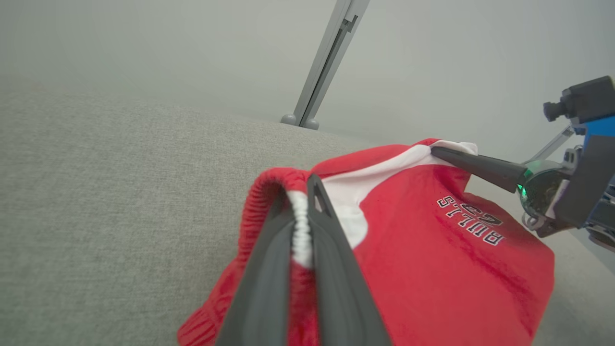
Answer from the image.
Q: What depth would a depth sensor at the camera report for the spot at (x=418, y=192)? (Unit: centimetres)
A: Measured from the camera, the spot at (x=418, y=192) is 23.7 cm away.
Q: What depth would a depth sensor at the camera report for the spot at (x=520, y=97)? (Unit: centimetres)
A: Measured from the camera, the spot at (x=520, y=97) is 73.7 cm away.
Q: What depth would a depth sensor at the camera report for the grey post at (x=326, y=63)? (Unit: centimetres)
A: Measured from the camera, the grey post at (x=326, y=63) is 55.3 cm away.
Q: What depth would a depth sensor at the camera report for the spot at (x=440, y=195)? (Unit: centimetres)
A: Measured from the camera, the spot at (x=440, y=195) is 24.4 cm away.
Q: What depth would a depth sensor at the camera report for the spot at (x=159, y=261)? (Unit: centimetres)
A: Measured from the camera, the spot at (x=159, y=261) is 13.0 cm away.
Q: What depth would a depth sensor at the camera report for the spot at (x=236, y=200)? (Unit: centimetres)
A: Measured from the camera, the spot at (x=236, y=200) is 18.3 cm away.
